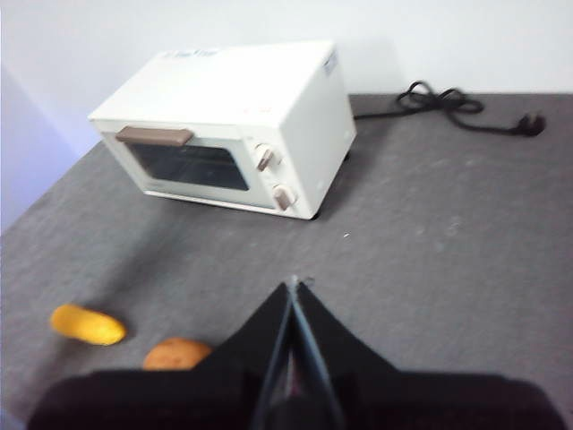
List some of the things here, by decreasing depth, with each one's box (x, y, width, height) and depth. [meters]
- black power cord: [354, 81, 192, 56]; 0.722 m
- yellow toy vegetable: [50, 304, 76, 41]; 0.588 m
- white toaster oven: [90, 41, 265, 178]; 0.494 m

